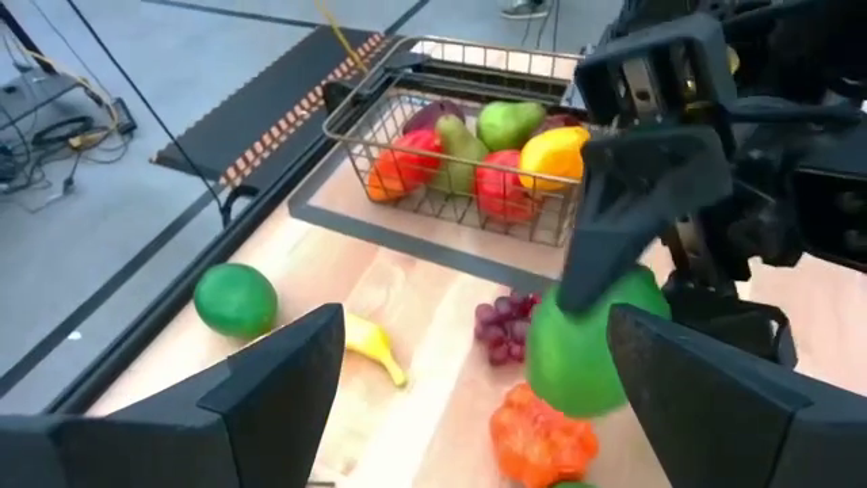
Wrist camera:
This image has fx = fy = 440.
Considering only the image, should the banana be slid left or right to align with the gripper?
right
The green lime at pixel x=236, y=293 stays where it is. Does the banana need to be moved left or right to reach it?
left
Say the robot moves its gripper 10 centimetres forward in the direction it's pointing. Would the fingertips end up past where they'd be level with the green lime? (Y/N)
N
